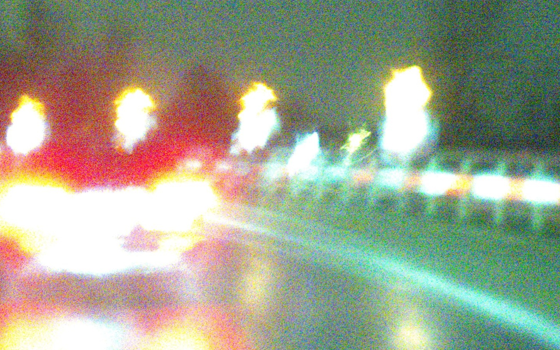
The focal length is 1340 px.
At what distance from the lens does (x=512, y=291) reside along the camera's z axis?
48.2 feet

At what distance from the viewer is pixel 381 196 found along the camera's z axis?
82.0 feet

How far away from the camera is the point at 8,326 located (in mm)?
11095

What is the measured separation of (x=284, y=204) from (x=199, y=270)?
68.7 feet

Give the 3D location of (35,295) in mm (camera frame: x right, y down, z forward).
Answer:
(-1950, 952, 10779)

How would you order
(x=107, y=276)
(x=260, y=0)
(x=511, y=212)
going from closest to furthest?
(x=107, y=276), (x=511, y=212), (x=260, y=0)

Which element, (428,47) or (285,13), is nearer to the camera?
(428,47)

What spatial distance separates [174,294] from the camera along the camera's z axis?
1100 cm

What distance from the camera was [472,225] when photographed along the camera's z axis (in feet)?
70.4

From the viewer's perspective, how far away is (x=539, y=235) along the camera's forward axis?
1907 centimetres

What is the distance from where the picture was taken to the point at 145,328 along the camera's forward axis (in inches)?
433

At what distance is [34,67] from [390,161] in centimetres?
2386

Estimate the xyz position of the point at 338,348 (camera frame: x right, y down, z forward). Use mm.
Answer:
(458, 1355, 10601)

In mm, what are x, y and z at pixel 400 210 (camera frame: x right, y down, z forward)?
(2197, 643, 24538)

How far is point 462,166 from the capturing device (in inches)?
960

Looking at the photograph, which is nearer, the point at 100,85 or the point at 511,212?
the point at 511,212

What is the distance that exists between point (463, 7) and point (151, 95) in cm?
1649

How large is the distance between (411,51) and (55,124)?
2380 centimetres

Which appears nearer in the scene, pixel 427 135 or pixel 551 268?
pixel 551 268

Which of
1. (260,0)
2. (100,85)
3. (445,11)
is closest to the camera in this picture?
(445,11)

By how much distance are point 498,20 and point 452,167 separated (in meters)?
2.77

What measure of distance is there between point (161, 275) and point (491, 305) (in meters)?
3.75

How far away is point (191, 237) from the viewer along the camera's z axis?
11.1 meters
